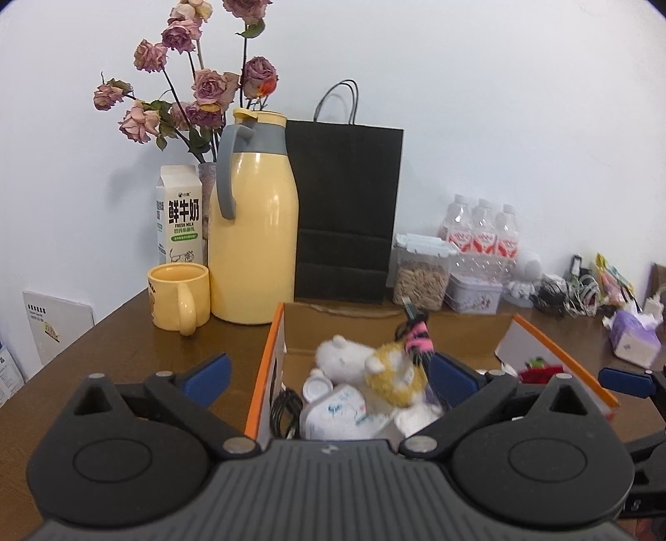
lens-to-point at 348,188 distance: 54.1 cm
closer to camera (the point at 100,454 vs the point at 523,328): the point at 100,454
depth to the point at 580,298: 61.9 cm
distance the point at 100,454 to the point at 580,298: 90.8 cm
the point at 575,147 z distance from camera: 59.0 cm
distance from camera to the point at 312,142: 52.7 cm
